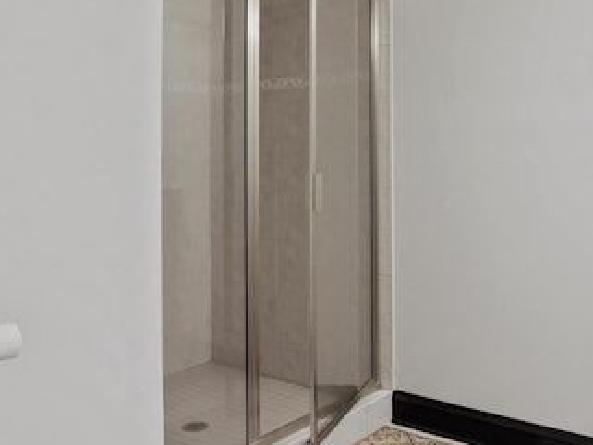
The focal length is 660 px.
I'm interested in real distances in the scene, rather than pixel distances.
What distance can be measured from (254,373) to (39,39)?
141 centimetres

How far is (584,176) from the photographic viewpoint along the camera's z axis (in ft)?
7.46

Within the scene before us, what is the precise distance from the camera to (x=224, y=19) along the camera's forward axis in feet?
7.36

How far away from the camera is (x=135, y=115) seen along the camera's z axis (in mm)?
1630

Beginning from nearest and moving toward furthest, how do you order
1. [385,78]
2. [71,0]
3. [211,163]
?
[71,0]
[211,163]
[385,78]

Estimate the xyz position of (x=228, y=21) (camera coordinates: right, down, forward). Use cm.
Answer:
(-23, -69, 226)

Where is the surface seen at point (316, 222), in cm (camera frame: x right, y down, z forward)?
(8, 0, 247)

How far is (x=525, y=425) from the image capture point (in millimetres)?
2505

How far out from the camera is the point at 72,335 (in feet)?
5.05

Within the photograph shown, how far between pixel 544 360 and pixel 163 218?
1465 mm

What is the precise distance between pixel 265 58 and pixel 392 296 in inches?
45.6

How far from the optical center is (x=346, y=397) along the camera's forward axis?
2.69 m

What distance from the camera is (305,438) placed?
2453 mm

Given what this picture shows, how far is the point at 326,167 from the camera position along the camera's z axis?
2482mm

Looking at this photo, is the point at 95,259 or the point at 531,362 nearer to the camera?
the point at 95,259

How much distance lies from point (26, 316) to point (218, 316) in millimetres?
979

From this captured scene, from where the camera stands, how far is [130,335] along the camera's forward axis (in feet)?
5.43

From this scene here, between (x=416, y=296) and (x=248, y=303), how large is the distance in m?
0.77

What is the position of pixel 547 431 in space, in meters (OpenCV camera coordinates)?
(0.93, 0.77, 2.45)

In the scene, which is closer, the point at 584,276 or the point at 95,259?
the point at 95,259

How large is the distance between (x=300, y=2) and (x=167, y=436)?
1545 mm

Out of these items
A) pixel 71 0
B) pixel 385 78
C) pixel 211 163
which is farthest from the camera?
pixel 385 78

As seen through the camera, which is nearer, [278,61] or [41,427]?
[41,427]
